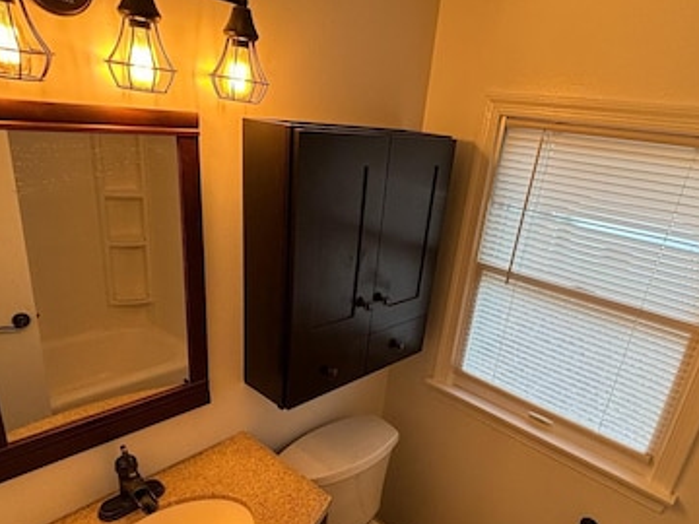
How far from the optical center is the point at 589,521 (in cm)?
142

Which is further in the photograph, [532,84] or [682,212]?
[532,84]

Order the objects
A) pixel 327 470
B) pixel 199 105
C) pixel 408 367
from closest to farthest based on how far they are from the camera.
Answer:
pixel 199 105, pixel 327 470, pixel 408 367

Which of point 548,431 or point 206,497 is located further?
point 548,431

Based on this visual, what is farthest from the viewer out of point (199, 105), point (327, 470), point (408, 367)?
point (408, 367)

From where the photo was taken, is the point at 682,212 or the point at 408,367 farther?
the point at 408,367

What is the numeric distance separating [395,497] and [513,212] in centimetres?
138

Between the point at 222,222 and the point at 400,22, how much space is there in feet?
2.82

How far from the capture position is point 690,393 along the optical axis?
1.24m

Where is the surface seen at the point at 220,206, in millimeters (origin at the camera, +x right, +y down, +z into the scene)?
(-339, -131, 1323)

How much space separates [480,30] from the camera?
5.33ft

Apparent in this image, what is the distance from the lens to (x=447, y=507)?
1849mm

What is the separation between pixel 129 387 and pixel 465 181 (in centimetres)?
124

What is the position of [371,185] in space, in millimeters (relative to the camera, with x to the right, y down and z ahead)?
(68, -198, 1377)

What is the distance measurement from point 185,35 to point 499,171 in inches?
39.8

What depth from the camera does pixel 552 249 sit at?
5.06 feet

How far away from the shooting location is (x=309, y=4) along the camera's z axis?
1.39 meters

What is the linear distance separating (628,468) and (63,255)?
168 centimetres

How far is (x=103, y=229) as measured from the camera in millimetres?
1152

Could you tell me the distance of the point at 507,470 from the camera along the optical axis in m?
1.63

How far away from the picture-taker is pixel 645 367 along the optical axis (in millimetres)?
1367

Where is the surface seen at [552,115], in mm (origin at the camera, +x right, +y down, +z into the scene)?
(606, -416, 1470)

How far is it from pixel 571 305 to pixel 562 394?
308mm
